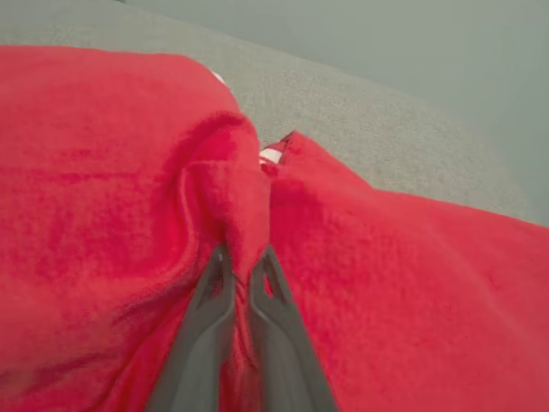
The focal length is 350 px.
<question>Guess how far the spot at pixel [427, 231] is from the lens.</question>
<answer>6.0 inches</answer>
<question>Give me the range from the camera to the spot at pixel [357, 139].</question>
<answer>9.9 inches</answer>
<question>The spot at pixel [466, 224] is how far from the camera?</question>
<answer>6.8 inches</answer>
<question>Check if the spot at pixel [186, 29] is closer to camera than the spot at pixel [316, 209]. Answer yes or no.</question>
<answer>no</answer>
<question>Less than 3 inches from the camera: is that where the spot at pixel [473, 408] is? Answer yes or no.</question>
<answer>no</answer>
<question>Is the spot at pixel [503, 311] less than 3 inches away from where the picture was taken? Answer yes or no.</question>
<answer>no</answer>
